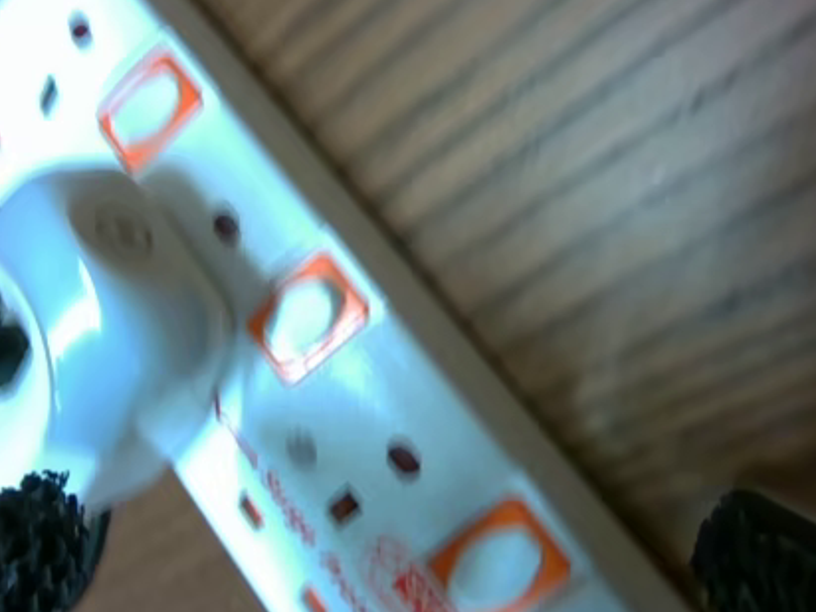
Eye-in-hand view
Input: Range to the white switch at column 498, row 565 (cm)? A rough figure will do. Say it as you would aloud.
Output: eleven centimetres
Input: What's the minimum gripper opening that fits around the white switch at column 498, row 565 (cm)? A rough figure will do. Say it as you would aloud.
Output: one centimetre
